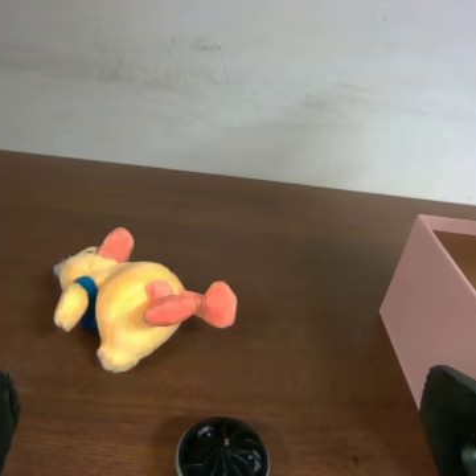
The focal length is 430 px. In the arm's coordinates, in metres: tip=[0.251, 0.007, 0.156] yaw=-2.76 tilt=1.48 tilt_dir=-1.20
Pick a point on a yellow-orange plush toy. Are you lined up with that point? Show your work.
Yellow-orange plush toy: pixel (128, 302)
Going straight down, the gripper lands: below the picture
Gap right in the picture ~ -0.047 m
Gap up in the picture ~ 0.164 m
Picture right, in the arm's axes = (cos(yaw), sin(yaw)) = (cos(-2.76), sin(-2.76)) = (-0.928, -0.372)
Picture up, in the arm's axes = (-sin(yaw), cos(yaw)) = (0.372, -0.928)
Move = gap right * picture right + gap up * picture up = -0.047 * (-0.928, -0.372) + 0.164 * (0.372, -0.928) = (0.105, -0.135) m
Target = tip + move = (0.251, 0.007) + (0.105, -0.135) = (0.356, -0.128) m
Distance to move = sqrt(0.105**2 + (-0.135)**2) = 0.171 m
Lined up (within 0.02 m)? 0.171 >= 0.02, so no
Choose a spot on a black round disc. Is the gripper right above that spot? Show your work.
Black round disc: pixel (222, 450)
Going straight down, the gripper lands: below the picture
Gap right in the picture ~ 0.020 m
Gap up in the picture ~ 0.078 m
Picture right, in the arm's axes = (cos(yaw), sin(yaw)) = (cos(-2.76), sin(-2.76)) = (-0.928, -0.372)
Picture up, in the arm's axes = (-sin(yaw), cos(yaw)) = (0.372, -0.928)
Move = gap right * picture right + gap up * picture up = 0.020 * (-0.928, -0.372) + 0.078 * (0.372, -0.928) = (0.010, -0.080) m
Target = tip + move = (0.251, 0.007) + (0.010, -0.080) = (0.261, -0.073) m
Distance to move = sqrt(0.010**2 + (-0.080)**2) = 0.081 m
Lined up (within 0.02 m)? 0.081 >= 0.02, so no
